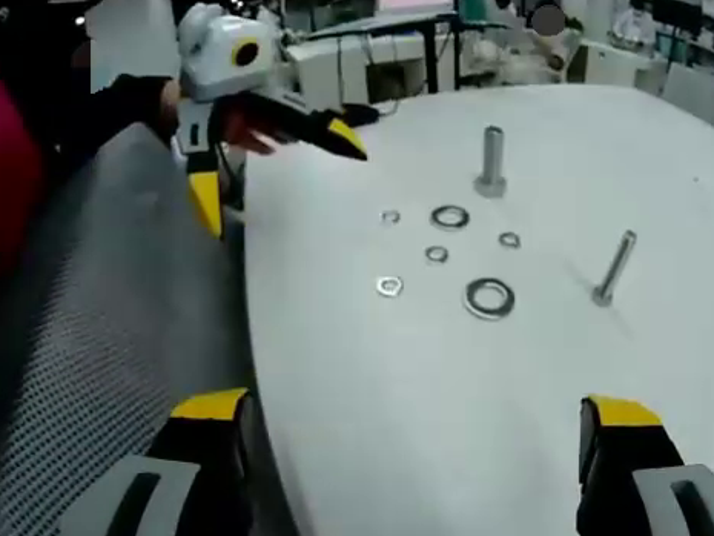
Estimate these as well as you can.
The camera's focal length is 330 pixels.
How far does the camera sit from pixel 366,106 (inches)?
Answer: roughly 19.9 in
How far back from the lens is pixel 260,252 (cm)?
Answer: roughly 29.4 cm
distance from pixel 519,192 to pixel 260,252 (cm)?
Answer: roughly 26.2 cm
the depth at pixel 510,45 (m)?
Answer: roughly 1.900 m
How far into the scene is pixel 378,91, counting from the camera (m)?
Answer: roughly 2.228 m
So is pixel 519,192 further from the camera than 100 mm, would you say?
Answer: yes
